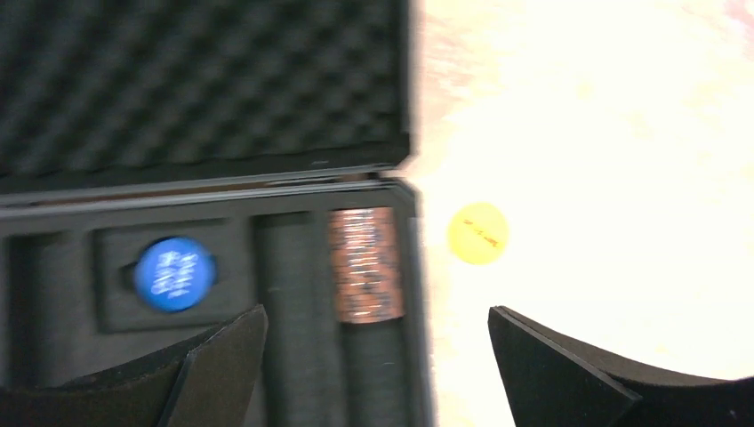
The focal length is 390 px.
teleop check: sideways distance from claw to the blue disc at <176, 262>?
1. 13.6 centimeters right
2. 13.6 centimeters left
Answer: 2. 13.6 centimeters left
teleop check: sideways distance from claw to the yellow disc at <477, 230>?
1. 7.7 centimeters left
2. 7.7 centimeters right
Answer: 2. 7.7 centimeters right
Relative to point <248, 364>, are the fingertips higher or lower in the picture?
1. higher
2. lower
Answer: 1. higher
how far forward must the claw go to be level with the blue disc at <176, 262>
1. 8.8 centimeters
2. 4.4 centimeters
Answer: 1. 8.8 centimeters
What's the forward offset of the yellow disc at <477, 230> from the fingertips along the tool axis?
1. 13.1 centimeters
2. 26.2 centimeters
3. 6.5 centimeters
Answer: 1. 13.1 centimeters
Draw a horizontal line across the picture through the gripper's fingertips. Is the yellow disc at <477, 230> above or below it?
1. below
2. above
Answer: 2. above
